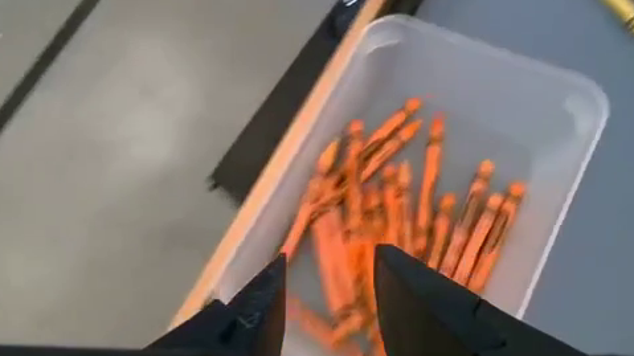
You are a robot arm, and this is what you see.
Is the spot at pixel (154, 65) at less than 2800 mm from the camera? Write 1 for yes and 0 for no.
1
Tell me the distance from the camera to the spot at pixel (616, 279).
Approximately 248 mm
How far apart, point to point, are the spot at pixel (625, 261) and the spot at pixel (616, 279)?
Approximately 12 mm
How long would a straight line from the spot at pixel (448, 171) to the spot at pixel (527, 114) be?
Approximately 54 mm
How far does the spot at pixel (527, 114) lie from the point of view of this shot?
Approximately 255 mm
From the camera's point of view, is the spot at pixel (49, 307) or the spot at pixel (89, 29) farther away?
The spot at pixel (89, 29)
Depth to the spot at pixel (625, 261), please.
Approximately 251 mm
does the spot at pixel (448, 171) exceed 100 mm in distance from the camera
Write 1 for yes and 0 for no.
1
